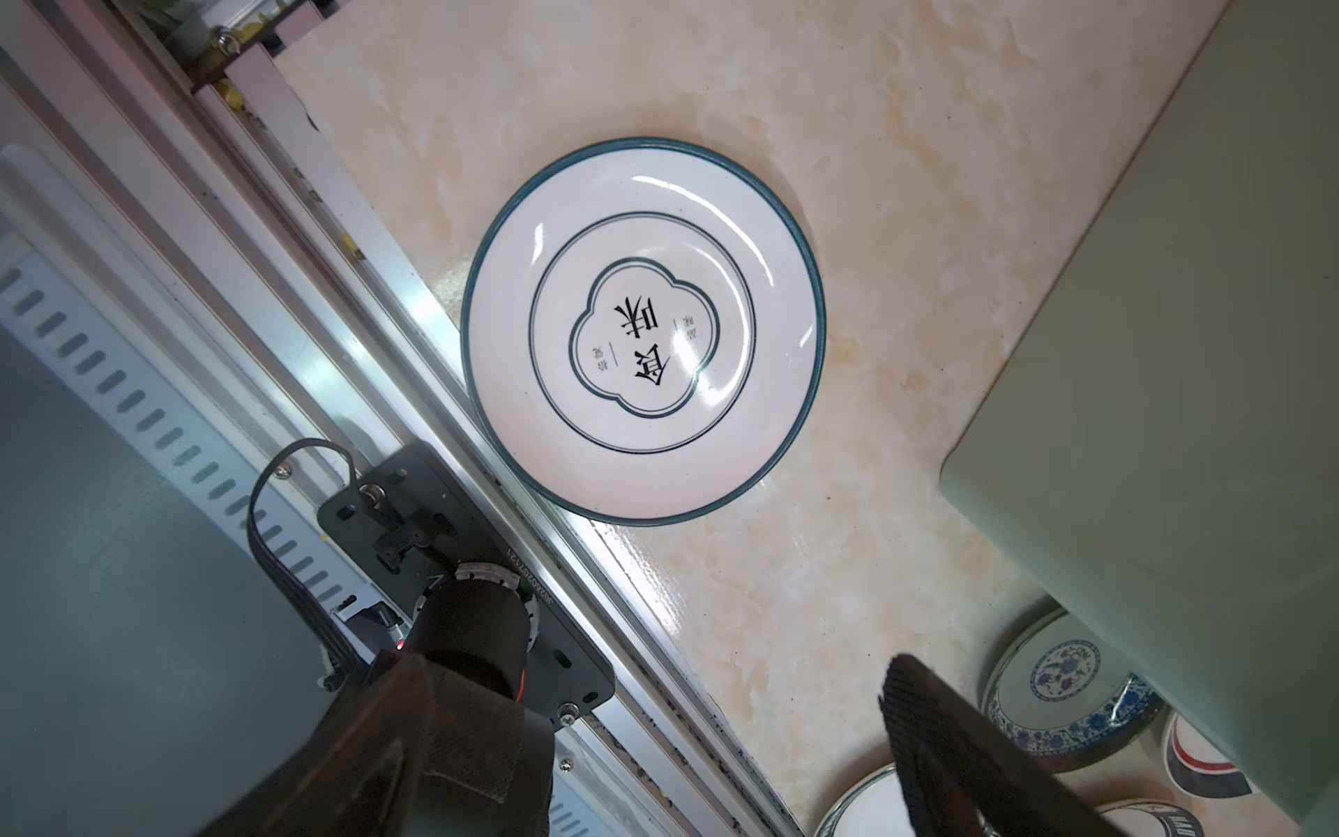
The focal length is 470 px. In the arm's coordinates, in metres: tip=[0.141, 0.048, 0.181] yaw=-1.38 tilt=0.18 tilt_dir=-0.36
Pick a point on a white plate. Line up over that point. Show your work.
White plate: at (644, 329)
Spot straight below the gripper: (624, 407)
Offset right in the picture ≈ 0.011 m
Offset up in the picture ≈ 0.040 m
Picture right, in the arm's axes = (cos(yaw), sin(yaw)) = (cos(-1.38), sin(-1.38)) = (0.190, -0.982)
Picture up, in the arm's axes = (-sin(yaw), cos(yaw)) = (0.982, 0.190)
Move = offset right × picture right + offset up × picture up = 0.011 × (0.190, -0.982) + 0.040 × (0.982, 0.190) = (0.041, -0.003) m
Target = tip + move = (0.141, 0.048) + (0.041, -0.003) = (0.182, 0.045) m
Distance to move = √(0.041² + (-0.003)²) = 0.041 m
Already lined up (within 0.02 m)? 0.041 ≥ 0.02, so no
